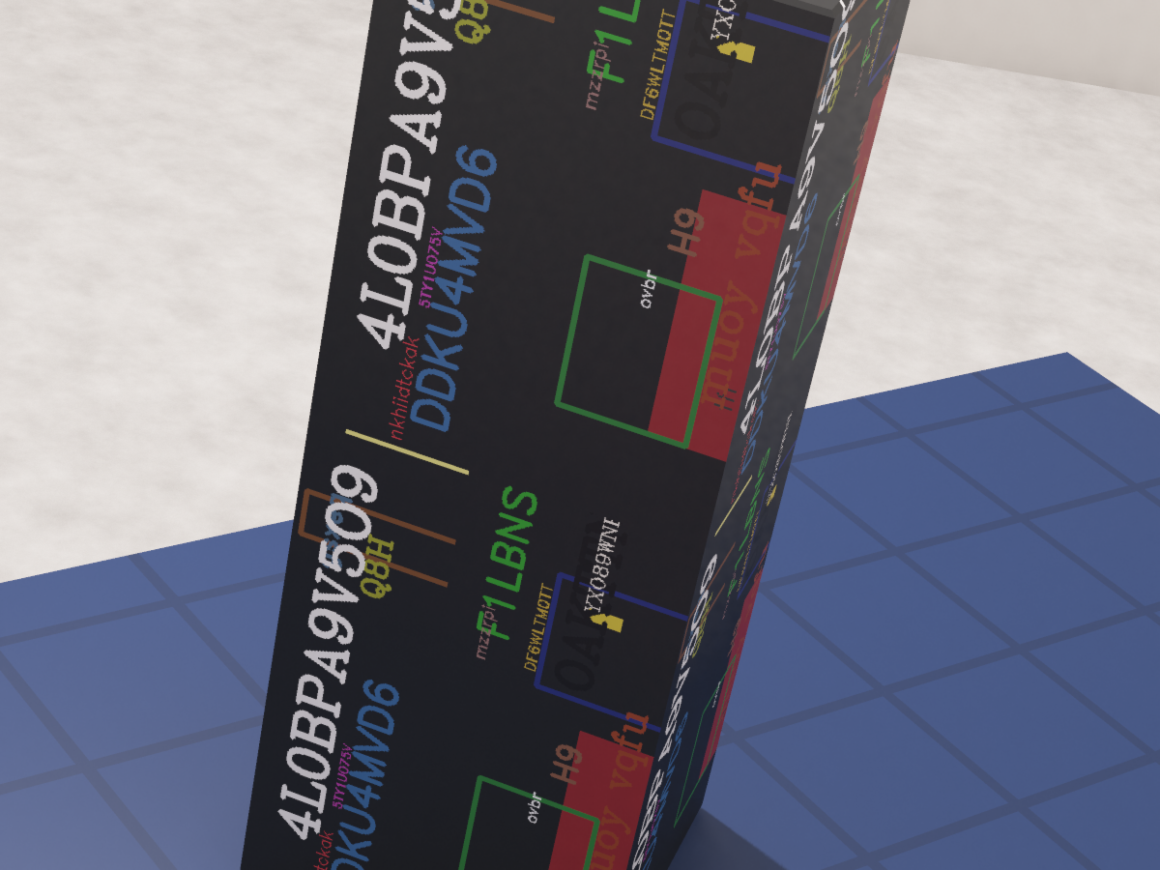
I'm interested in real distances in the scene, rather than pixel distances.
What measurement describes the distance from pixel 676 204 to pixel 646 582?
64 millimetres

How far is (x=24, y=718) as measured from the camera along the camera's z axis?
0.504 meters

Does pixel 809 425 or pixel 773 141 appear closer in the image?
pixel 773 141

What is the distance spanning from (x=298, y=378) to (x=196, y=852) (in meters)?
1.839

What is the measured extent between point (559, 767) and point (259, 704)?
0.329 ft

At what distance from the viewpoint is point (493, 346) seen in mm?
411

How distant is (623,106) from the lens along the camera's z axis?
38.7 centimetres

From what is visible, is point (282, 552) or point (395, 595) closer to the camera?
point (395, 595)

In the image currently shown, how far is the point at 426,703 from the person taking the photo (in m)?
0.444

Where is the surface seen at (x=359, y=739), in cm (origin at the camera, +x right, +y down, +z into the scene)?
(-3.8, 5.2, 45.2)

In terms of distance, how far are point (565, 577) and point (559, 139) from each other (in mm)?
74

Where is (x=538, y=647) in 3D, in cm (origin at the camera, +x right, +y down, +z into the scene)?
(-0.7, 3.5, 43.2)

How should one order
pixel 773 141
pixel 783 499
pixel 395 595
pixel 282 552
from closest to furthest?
1. pixel 773 141
2. pixel 395 595
3. pixel 282 552
4. pixel 783 499

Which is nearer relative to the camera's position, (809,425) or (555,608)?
(555,608)

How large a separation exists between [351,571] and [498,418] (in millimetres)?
42

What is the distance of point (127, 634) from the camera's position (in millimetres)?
534

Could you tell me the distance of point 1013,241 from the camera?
2.847 meters

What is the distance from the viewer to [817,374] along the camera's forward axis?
2493mm

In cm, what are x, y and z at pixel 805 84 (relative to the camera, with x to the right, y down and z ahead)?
(3.2, -5.0, 37.6)

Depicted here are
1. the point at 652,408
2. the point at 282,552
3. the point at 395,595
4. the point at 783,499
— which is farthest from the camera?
the point at 783,499

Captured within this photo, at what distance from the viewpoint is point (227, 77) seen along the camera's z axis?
2.840 m

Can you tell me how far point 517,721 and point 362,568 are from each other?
36 millimetres

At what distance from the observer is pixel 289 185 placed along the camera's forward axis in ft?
8.656
